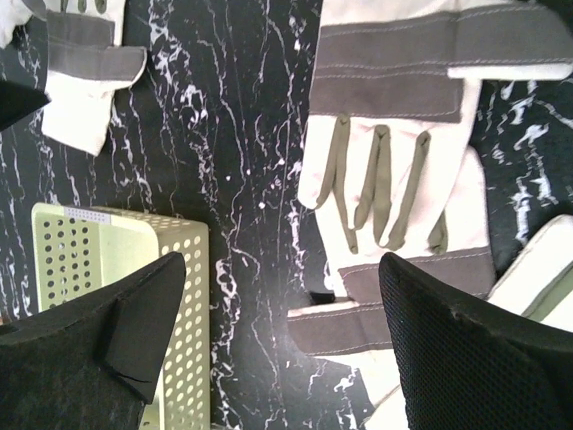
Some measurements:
Query: What's the approach-axis offset to the basket located at (86, 247) from the fingertips? Measure in metres. A rough figure will do. Answer in JSON.
Result: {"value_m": 0.21}
Query: sideways move needed to align with the basket located at (86, 247)? Measure in metres. A rough figure will do. Answer in JSON. Positive means right.
Result: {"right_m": -0.26}
